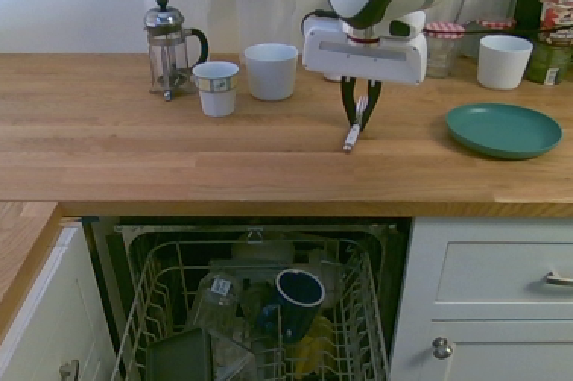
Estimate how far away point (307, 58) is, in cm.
99.3
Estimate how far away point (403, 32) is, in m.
0.892
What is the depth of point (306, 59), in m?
0.995
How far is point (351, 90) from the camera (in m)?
1.007
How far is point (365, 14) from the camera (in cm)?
76.3
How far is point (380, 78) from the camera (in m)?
0.967
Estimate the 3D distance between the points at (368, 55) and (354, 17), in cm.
18.3
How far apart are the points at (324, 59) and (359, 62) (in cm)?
5.9
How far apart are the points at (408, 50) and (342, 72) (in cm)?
11.3
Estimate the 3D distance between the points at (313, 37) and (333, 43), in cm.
3.3
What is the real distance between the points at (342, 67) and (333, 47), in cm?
3.4
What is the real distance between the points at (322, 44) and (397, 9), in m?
0.207
